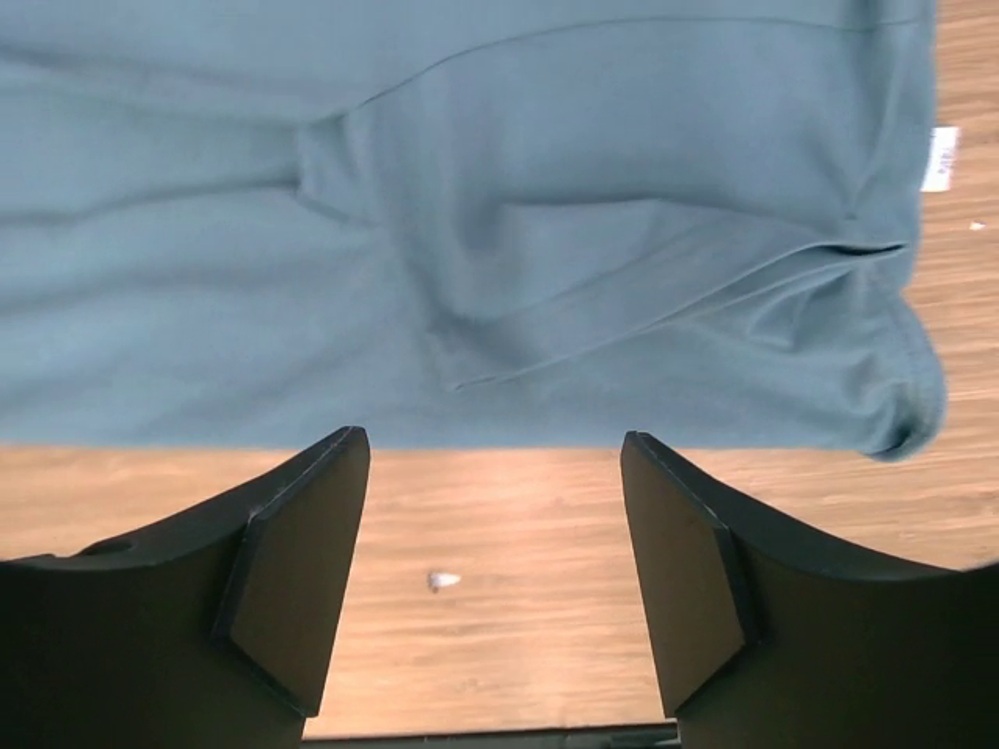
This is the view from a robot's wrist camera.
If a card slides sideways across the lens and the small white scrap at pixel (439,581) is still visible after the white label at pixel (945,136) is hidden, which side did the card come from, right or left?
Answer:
Right.
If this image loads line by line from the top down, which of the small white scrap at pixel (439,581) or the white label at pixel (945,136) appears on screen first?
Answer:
The white label.
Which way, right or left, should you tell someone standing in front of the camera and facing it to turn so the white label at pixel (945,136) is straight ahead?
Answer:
Left.
